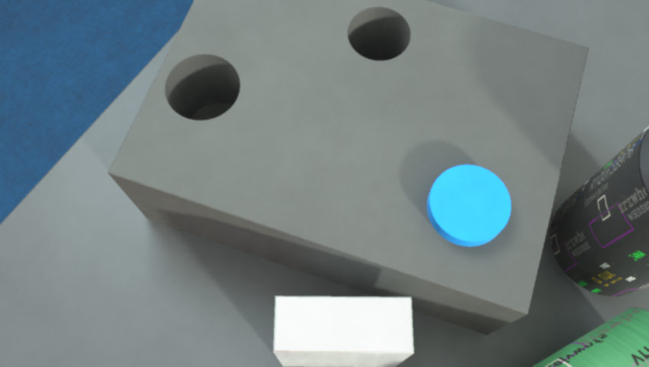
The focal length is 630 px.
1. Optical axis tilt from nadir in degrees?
20°.
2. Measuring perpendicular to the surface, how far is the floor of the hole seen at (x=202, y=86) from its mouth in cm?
5.6 centimetres.
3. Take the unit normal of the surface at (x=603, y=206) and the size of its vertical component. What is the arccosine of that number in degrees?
90°.
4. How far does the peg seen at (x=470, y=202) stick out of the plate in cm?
0.9 centimetres.
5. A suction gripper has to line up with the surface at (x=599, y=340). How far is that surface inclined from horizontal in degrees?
64°.
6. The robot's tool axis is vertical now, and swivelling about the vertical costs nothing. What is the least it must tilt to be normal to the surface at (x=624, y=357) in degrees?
36°.
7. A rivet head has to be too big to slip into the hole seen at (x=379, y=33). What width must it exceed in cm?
3.4 centimetres.
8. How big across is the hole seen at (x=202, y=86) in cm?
3.9 centimetres.
